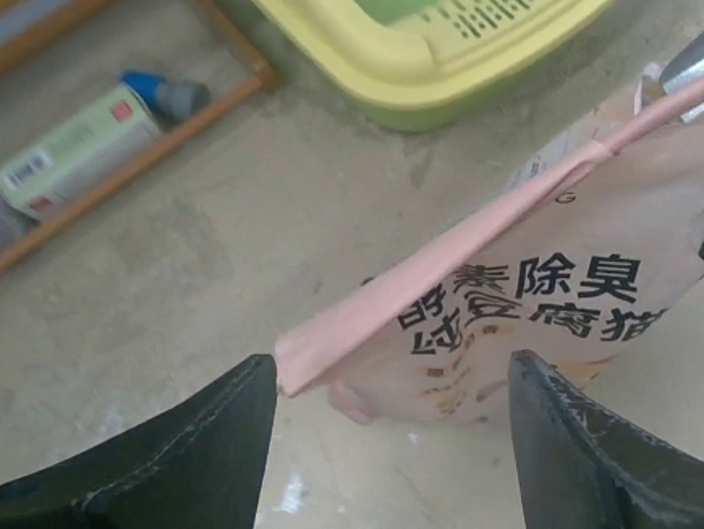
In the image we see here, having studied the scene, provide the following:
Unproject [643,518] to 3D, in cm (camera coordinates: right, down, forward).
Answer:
(2.9, 2.5, 5.9)

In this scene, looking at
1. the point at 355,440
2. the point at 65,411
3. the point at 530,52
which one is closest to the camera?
the point at 530,52

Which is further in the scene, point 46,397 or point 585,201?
point 46,397

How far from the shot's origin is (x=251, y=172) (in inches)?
19.76

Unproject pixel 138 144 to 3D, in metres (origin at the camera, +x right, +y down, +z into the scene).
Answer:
(-0.154, -0.088, 0.478)

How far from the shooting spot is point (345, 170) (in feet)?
1.607

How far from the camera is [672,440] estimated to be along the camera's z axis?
39.0cm

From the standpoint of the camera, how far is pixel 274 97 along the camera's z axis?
0.521 m

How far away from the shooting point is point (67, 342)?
1.578 ft

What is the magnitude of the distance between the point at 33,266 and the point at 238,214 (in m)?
0.160

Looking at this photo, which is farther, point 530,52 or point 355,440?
point 355,440

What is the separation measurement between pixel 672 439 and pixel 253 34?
0.452 meters

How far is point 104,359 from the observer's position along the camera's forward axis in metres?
0.472

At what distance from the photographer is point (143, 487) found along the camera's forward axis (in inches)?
3.11

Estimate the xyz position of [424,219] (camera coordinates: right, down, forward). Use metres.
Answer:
(0.055, -0.034, 0.467)

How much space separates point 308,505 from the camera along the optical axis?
0.417 meters

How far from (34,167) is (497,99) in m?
0.342

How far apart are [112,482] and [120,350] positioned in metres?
0.416

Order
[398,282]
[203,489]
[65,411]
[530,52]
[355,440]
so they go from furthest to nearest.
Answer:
[65,411] → [355,440] → [530,52] → [398,282] → [203,489]

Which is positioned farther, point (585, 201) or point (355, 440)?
point (355, 440)

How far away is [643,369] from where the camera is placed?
407 mm

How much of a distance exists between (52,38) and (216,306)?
0.285m

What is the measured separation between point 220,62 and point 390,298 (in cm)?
42.6
